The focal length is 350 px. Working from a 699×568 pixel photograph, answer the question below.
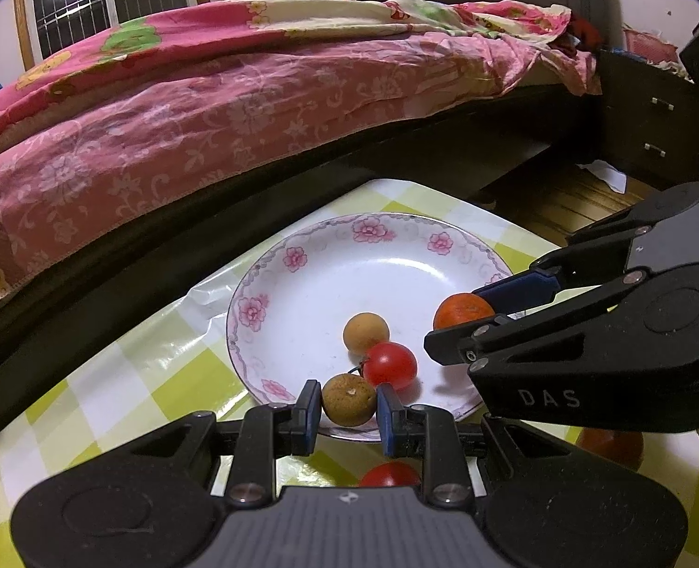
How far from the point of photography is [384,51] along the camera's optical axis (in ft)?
1.076

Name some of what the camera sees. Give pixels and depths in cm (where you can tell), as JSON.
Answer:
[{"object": "pink floral cover", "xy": [207, 117], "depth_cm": 23.6}, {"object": "brown longan", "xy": [349, 399], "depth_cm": 13.4}, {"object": "red cherry tomato", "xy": [389, 365], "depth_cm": 17.1}, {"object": "orange mandarin", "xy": [462, 310], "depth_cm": 16.0}, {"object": "tan longan", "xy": [366, 333], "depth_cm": 19.1}, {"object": "red fruit", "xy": [610, 444]}]

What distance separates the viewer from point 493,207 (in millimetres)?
829

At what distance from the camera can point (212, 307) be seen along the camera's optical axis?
0.803 ft

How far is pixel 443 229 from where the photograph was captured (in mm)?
247

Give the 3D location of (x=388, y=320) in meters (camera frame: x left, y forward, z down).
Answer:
(-0.025, 0.222, 0.023)

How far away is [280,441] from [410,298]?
15.5cm

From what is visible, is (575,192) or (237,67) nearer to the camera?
(237,67)

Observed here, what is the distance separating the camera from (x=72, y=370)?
20.8 cm

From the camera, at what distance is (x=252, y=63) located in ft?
0.849

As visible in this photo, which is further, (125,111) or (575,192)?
(575,192)

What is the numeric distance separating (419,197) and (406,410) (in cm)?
26.6

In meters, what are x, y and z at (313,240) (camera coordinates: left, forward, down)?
(0.027, 0.260, -0.033)

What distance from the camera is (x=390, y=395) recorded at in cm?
12.6

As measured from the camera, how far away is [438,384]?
0.183 meters

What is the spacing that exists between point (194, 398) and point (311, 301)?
0.103 metres

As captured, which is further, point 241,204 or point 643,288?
point 241,204

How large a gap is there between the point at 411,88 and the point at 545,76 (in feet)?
1.596
